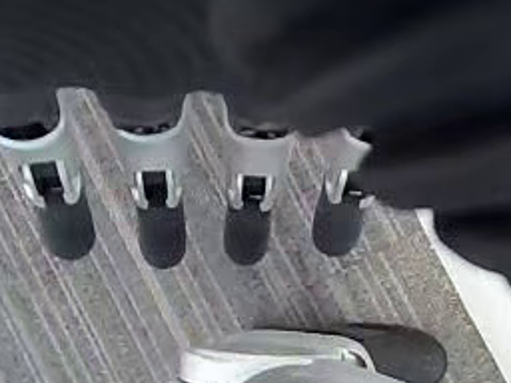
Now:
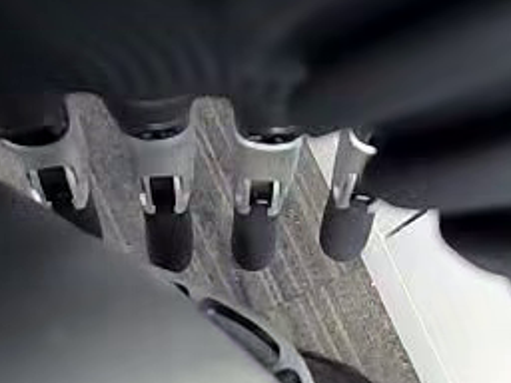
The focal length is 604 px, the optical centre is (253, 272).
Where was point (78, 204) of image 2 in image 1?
on the gripper
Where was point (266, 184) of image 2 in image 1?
on the gripper
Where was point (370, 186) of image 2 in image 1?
on the gripper
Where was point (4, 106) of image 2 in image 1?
on the gripper
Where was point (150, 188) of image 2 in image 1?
on the gripper
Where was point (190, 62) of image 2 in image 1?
on the gripper
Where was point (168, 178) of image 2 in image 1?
on the gripper
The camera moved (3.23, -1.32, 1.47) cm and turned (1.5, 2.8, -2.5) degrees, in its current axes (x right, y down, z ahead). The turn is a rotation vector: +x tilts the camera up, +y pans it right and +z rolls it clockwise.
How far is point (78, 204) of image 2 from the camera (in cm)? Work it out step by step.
Same point in image 1: it moves with the camera, so can't triangulate
Depth ≈ 15.4 cm
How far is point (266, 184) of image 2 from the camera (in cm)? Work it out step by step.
Same point in image 1: it moves with the camera, so can't triangulate
Depth ≈ 15.5 cm
